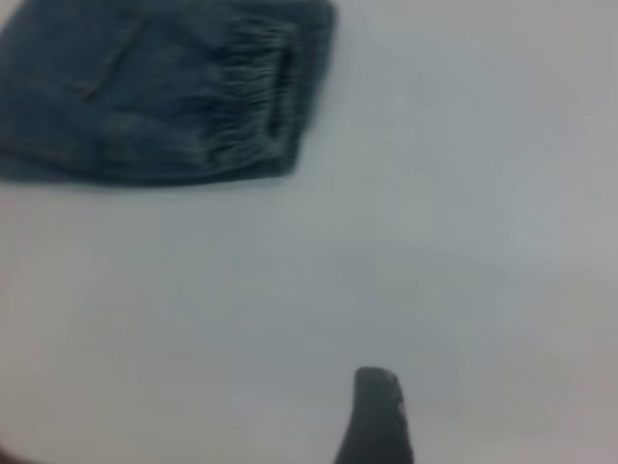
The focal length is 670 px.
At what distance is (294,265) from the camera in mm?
454

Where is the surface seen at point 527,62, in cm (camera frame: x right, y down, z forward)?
(17.8, -13.8, 55.8)

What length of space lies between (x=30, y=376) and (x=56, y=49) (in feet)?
0.80

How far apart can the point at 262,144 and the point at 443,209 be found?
13.8 cm

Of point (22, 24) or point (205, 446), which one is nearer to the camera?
point (205, 446)

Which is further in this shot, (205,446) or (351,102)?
(351,102)

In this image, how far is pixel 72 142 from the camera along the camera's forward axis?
457 millimetres

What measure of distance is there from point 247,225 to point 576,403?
237 mm

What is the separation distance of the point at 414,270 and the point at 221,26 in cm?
22.5

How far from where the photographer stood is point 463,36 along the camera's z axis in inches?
22.67

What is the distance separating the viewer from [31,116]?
0.47 m

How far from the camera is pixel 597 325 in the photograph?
0.44 meters

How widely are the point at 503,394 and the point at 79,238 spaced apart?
296 millimetres

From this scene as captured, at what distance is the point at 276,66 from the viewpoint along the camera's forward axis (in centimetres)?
48.0

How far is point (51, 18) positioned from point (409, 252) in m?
0.33

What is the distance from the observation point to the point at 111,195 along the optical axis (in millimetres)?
484

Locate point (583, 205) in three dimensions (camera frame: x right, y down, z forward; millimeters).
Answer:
(194, -19, 487)

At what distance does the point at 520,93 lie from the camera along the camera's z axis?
0.54 meters

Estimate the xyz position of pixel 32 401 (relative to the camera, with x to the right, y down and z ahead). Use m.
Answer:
(-0.166, 0.102, 0.407)

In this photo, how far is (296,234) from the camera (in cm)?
46.6
